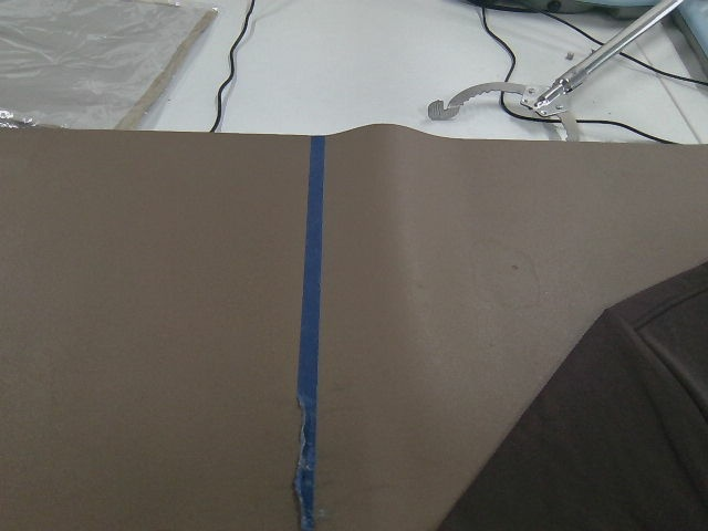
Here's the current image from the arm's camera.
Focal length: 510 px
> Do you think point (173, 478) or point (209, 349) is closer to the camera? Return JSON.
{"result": "point (173, 478)"}
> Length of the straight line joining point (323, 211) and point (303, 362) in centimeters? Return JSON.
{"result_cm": 10.6}
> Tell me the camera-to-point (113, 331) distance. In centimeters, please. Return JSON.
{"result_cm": 27.4}
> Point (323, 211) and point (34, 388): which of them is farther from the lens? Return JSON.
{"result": "point (323, 211)"}
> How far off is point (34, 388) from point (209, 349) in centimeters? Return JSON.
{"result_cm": 8.5}
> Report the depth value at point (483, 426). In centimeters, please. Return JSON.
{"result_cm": 25.1}
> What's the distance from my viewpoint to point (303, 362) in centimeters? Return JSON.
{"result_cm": 26.7}
